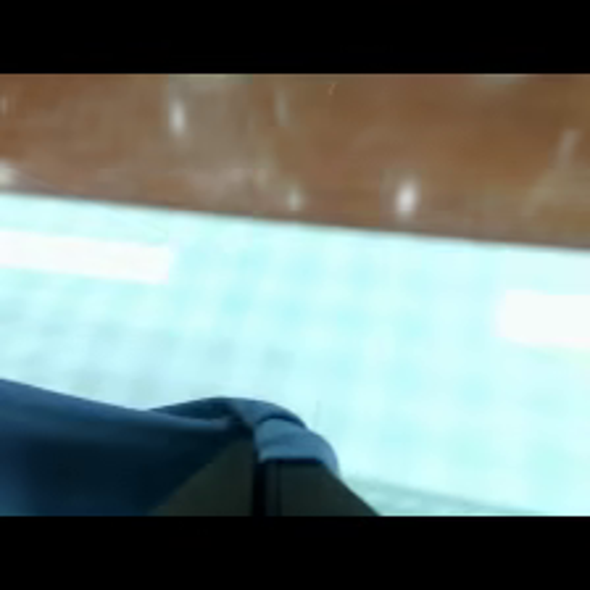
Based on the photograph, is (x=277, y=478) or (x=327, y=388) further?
(x=327, y=388)

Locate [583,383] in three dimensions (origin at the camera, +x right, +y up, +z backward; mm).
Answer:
(374, -63, -692)

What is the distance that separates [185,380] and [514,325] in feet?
1.355

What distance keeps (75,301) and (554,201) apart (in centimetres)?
67.4

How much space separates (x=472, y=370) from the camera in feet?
2.361

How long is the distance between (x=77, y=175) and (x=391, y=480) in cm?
70.3

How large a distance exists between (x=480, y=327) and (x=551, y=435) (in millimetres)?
152

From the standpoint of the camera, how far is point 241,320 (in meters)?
0.799

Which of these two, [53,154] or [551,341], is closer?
[551,341]

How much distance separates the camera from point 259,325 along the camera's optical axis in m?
0.791

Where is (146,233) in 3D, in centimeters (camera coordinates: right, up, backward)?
(-16.4, 14.1, -89.8)

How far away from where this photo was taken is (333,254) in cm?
83.9

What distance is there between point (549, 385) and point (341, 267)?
29.7 cm

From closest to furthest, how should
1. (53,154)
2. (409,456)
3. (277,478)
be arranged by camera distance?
(277,478)
(409,456)
(53,154)

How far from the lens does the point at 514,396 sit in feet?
2.279

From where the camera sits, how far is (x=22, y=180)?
1.002 meters

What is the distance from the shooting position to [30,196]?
965 millimetres

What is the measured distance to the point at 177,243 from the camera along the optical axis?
882 mm

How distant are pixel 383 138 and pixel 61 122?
20.06 inches

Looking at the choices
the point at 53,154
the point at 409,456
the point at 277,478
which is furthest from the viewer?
the point at 53,154

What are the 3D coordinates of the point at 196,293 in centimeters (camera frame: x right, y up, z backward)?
(-8.2, 4.7, -83.0)

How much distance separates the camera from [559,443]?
657 mm

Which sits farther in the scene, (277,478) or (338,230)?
(338,230)
